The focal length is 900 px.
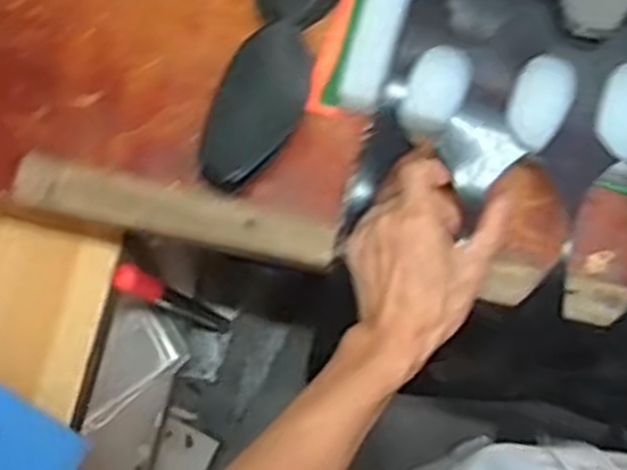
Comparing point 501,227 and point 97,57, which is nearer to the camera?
point 501,227

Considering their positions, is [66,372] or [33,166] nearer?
[33,166]

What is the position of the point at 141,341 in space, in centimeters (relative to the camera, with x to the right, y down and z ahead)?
(-25.1, 15.6, 134.2)

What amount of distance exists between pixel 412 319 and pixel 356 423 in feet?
0.261

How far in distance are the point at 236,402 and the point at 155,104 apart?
94.4cm

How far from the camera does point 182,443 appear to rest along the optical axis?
61.10 inches

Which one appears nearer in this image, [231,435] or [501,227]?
[501,227]

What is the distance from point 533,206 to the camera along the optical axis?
0.677 metres

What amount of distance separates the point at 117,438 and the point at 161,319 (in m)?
0.183

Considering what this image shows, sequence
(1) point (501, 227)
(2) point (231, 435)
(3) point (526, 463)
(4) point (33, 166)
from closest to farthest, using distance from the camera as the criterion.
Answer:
(3) point (526, 463) < (1) point (501, 227) < (4) point (33, 166) < (2) point (231, 435)

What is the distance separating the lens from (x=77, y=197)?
2.263 ft

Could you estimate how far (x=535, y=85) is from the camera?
25.77 inches

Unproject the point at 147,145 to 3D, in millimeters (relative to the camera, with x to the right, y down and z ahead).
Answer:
(-130, -71, 714)

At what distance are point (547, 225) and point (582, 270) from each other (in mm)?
42

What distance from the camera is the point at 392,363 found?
589 millimetres

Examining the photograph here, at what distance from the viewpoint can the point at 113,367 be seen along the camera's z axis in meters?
1.328

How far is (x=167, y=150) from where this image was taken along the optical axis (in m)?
0.713

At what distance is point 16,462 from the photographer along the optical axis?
2.931 ft

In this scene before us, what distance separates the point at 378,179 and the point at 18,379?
0.460 m

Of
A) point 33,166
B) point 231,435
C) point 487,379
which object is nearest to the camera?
point 33,166

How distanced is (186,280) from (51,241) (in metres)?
0.425

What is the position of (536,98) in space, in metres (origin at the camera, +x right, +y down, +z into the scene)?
(0.165, -0.101, 0.657)

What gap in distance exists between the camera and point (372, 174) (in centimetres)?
64.9
